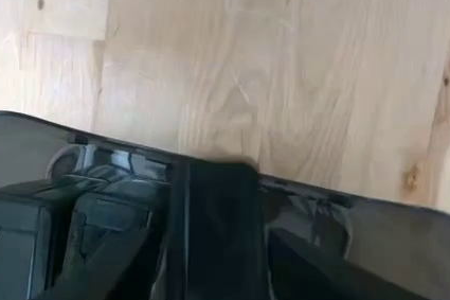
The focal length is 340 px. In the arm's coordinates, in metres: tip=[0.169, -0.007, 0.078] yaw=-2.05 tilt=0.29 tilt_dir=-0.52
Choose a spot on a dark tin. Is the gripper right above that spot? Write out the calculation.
Dark tin: at (214, 243)
Spot straight below the gripper: (207, 247)
Error right in the picture ≈ 0.001 m
Error up in the picture ≈ 0.004 m
Picture right, in the arm's axes = (cos(yaw), sin(yaw)) = (cos(-2.05), sin(-2.05)) = (-0.461, -0.887)
Picture up, in the arm's axes = (-sin(yaw), cos(yaw)) = (0.887, -0.461)
Move = error right * picture right + error up * picture up = 0.001 * (-0.461, -0.887) + 0.004 * (0.887, -0.461) = (0.003, -0.003) m
Target = tip + move = (0.169, -0.007) + (0.003, -0.003) = (0.172, -0.010) m
Length of the move = sqrt(0.003^2 + (-0.003)^2) = 0.004 m
Lined up (within 0.02 m)? 0.004 < 0.02, so yes
